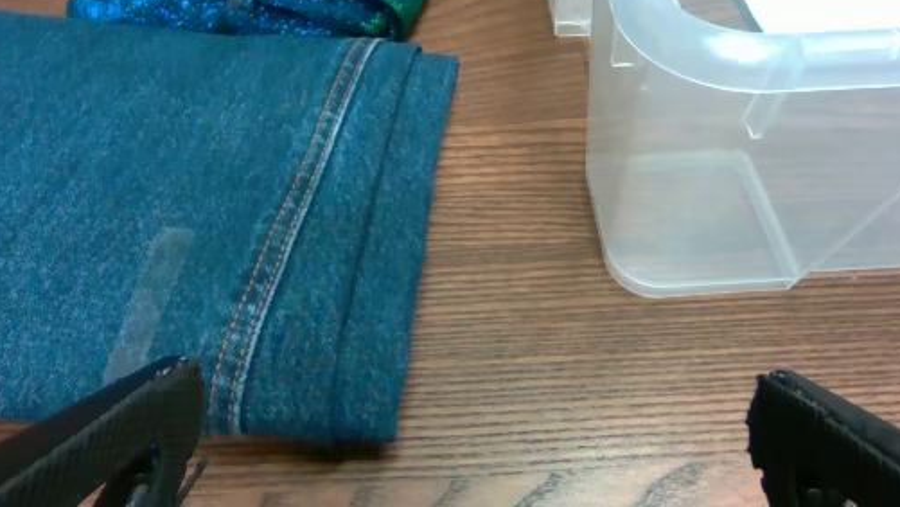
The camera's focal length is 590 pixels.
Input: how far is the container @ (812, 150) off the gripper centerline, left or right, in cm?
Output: Right 9.7cm.
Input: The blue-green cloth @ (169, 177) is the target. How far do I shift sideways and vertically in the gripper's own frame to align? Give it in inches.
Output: Left 5.2in, then down 1.3in.
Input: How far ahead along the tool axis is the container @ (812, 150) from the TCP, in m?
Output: 0.085m.
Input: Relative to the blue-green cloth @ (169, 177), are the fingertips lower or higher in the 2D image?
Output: Lower.
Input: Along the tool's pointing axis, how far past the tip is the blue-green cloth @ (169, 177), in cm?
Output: 15.1cm.
